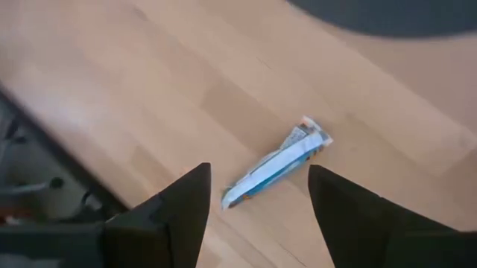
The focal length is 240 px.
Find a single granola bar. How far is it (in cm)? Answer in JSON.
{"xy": [276, 165], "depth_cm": 25.0}
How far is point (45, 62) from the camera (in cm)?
38.2
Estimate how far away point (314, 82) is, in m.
0.248
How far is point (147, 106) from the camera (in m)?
0.325
